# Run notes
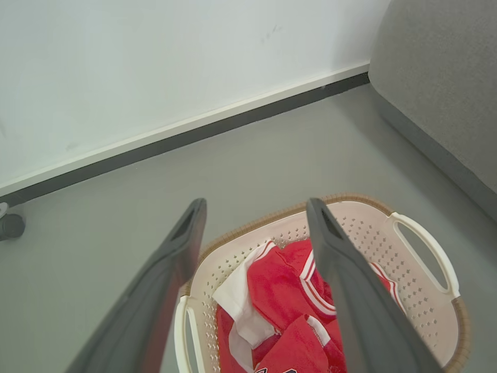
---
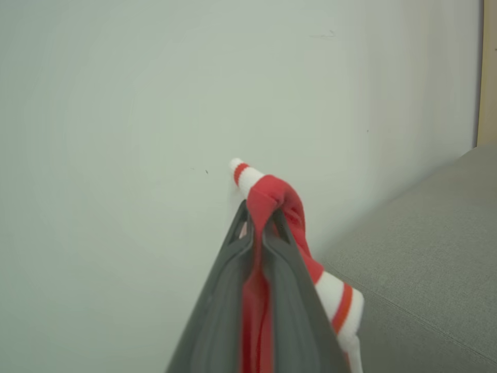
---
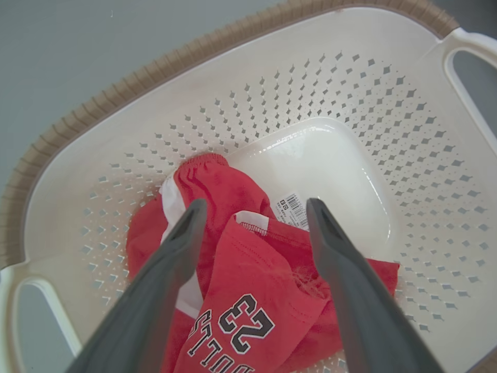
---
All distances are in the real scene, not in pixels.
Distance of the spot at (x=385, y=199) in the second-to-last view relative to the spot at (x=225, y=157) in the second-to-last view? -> 68.5 centimetres.
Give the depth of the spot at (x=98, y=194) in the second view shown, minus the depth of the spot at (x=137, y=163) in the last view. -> 25.7 centimetres.
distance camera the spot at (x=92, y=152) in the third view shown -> 17.0 centimetres.
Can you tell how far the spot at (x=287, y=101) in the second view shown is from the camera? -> 65.8 centimetres.
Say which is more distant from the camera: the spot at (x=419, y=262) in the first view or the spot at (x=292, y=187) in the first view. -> The spot at (x=292, y=187) in the first view.
